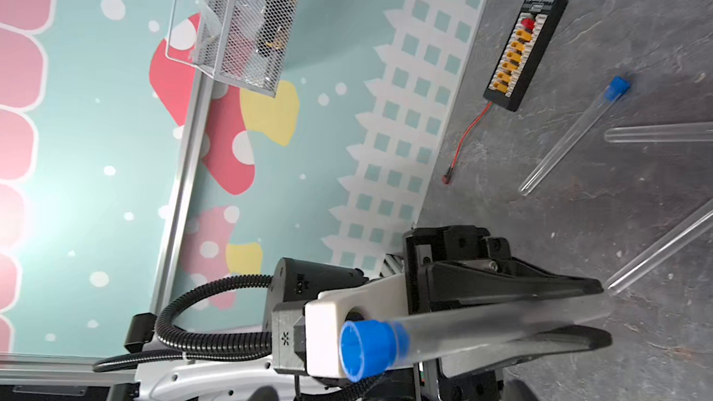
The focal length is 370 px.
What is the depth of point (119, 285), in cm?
64.4
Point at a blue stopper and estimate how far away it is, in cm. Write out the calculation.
Location: (366, 349)
Edge pixels: (340, 352), (407, 347)
Apparent span = sqrt((407 - 340)**2 + (352 - 347)**2) = 67 px
Physical span ~ 2.3 cm
Depth = focal length * physical span / apparent span = 370 * 2.3 / 67 = 12.7 cm
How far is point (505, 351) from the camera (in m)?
0.172
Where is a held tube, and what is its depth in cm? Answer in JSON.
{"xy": [494, 326], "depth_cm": 15.2}
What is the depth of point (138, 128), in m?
0.593
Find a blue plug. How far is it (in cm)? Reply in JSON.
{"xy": [616, 88], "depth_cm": 37.8}
